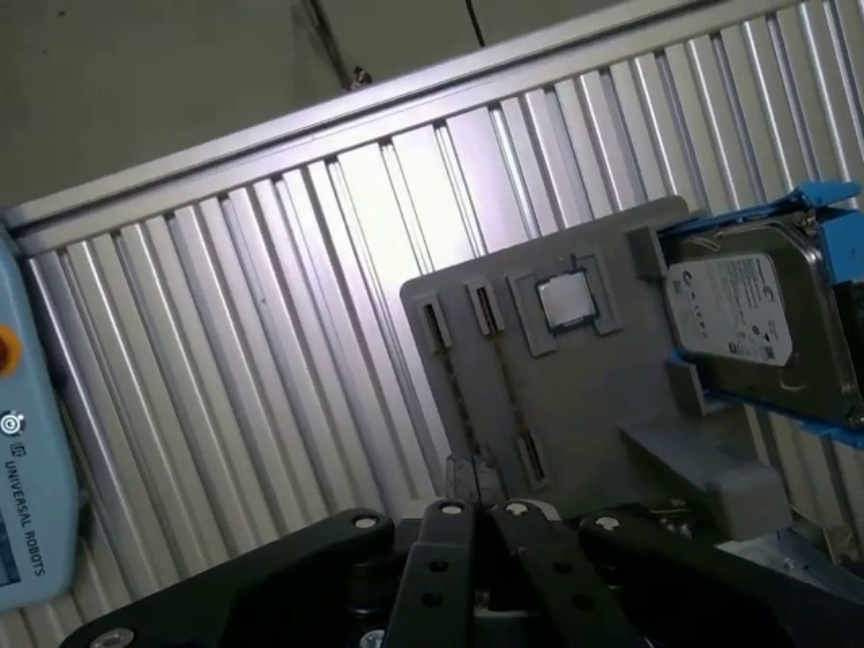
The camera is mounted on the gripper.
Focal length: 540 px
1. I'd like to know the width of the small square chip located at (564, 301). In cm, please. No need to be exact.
That'd be about 3 cm.
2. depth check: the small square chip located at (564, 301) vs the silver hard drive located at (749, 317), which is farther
The small square chip, it's more distant.
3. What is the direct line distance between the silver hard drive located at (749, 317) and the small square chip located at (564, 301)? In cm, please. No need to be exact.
I'd say 11 cm.
